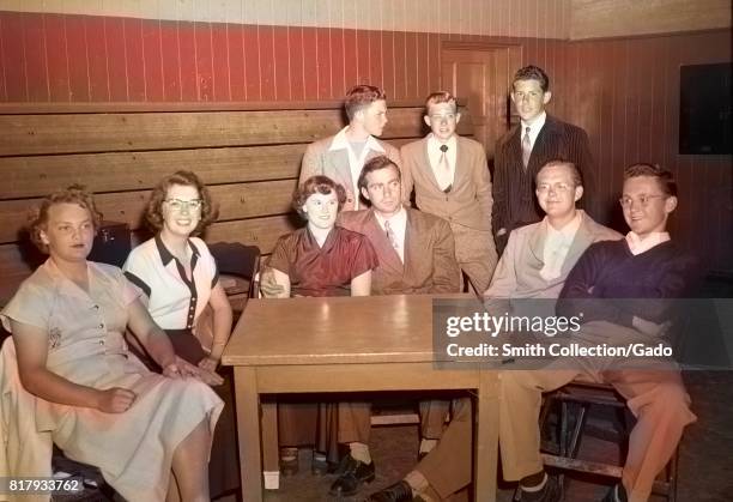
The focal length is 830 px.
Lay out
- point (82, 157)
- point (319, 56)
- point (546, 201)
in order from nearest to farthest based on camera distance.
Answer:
point (546, 201) → point (82, 157) → point (319, 56)

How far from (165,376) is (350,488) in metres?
1.14

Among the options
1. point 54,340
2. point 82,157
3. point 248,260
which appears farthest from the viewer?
point 82,157

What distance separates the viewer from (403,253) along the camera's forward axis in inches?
161

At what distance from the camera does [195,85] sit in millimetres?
5922

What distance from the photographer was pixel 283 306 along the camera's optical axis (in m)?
3.43

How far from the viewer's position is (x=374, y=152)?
4.84 metres

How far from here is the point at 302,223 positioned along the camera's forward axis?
6598 millimetres

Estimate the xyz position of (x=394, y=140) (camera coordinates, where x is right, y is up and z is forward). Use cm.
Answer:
(24, 94, 704)

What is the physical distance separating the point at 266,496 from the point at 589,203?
2.41 metres

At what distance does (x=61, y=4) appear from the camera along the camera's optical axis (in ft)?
17.3

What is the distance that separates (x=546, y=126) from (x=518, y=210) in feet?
1.63

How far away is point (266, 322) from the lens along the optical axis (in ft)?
10.5

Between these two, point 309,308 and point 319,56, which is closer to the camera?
point 309,308

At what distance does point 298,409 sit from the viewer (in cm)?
403

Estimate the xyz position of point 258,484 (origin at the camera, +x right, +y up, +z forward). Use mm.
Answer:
(-405, -872, 3082)

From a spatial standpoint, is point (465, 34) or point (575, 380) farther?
point (465, 34)

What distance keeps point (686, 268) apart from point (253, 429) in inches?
73.5

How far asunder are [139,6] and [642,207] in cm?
371

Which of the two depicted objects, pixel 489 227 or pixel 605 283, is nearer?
pixel 605 283

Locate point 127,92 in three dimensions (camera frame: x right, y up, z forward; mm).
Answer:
(-1618, 1070, 5590)

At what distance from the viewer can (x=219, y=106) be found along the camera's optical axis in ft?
19.7

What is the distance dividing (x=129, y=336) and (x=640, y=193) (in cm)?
228
